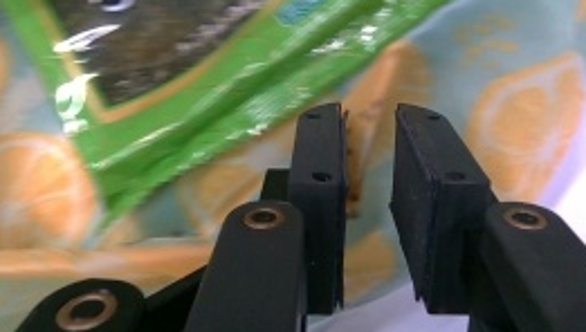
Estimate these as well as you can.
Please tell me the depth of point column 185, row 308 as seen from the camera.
~72 millimeters

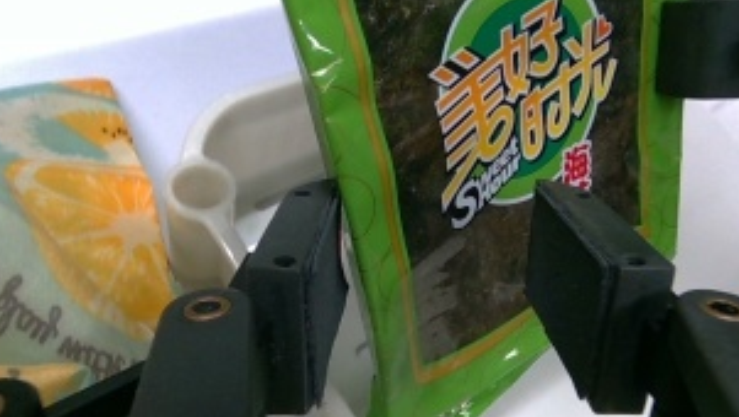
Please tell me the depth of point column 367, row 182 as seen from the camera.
~96 millimeters

